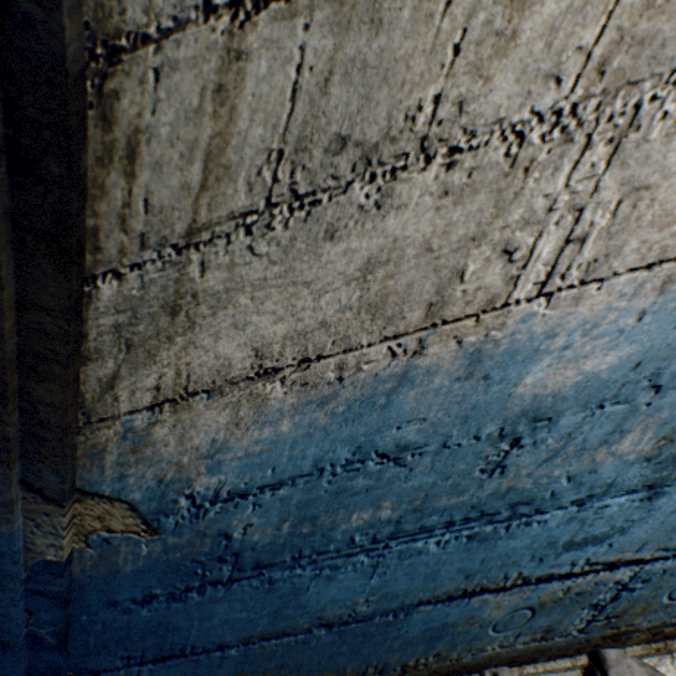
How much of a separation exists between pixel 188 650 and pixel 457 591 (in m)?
0.76

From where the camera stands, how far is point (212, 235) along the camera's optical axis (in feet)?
2.43

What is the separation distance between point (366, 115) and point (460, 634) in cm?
132

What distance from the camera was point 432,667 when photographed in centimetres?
139

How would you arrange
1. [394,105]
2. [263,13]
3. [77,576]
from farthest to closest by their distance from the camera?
[77,576], [394,105], [263,13]

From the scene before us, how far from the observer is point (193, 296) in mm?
796

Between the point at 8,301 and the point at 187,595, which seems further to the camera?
the point at 187,595

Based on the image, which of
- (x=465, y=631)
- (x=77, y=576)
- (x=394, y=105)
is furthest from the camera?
(x=465, y=631)

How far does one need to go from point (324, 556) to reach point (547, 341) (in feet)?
2.37

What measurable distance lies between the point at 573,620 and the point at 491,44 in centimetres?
138

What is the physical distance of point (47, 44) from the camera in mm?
549

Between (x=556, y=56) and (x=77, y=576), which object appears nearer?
(x=556, y=56)

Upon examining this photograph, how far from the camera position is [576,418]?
918 millimetres

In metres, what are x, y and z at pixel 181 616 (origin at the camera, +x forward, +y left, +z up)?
(1.28, 0.41, -0.72)

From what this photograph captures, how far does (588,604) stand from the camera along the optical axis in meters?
1.23

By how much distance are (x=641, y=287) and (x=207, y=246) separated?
2.36 feet

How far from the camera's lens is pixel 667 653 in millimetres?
1307

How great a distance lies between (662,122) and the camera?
64cm

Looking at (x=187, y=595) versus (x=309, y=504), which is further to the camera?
(x=187, y=595)

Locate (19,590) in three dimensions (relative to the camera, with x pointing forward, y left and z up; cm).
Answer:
(113, 73, -57)

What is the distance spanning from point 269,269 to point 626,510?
943 millimetres

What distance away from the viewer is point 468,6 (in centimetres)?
57

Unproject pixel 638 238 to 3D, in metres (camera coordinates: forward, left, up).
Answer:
(0.73, -0.48, 0.16)
